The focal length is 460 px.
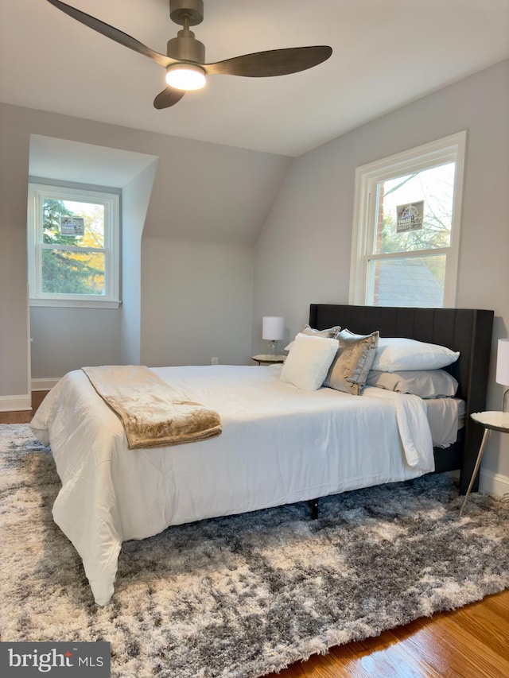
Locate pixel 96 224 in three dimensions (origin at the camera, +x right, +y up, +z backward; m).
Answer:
(-1.97, 1.43, -5.70)

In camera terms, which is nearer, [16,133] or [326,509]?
[326,509]

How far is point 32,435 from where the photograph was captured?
3.61m

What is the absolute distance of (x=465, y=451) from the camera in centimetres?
279

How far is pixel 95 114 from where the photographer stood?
11.9 ft

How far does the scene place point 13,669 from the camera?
1.36m

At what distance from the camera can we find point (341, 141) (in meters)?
3.98

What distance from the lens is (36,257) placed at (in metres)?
5.36

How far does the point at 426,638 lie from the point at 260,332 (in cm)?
398

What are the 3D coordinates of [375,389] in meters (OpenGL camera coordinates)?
(0.74, -0.31, -2.78)

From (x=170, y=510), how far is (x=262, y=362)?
9.07 ft

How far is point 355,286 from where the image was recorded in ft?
12.6

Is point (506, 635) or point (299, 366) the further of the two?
point (299, 366)

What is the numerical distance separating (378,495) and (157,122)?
3.31 metres

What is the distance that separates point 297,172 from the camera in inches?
182

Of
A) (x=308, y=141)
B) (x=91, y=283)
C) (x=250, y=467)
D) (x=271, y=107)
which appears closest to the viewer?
(x=250, y=467)

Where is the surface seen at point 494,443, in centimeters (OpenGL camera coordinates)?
(149, -65, -282)

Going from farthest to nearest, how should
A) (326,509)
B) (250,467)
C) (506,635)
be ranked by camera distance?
1. (326,509)
2. (250,467)
3. (506,635)

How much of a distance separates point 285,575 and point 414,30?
2741 mm

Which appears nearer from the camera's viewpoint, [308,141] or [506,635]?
[506,635]

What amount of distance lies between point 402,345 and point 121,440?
181 centimetres

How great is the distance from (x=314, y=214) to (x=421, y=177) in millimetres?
1210

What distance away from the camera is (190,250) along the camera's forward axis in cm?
523
